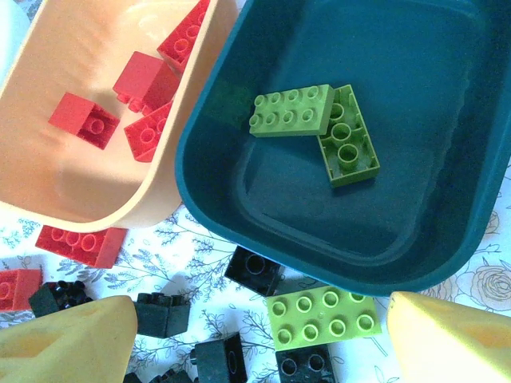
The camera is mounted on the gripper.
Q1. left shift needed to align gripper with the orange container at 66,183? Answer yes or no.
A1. Yes.

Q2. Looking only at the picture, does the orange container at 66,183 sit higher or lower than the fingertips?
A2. Higher.

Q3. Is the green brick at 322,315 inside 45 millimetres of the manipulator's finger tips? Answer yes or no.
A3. No.

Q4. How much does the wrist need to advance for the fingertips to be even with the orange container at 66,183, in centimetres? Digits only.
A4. 18.7

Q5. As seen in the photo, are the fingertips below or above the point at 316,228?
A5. Below.

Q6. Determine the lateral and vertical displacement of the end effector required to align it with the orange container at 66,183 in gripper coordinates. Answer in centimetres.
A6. left: 17.2 and down: 4.0

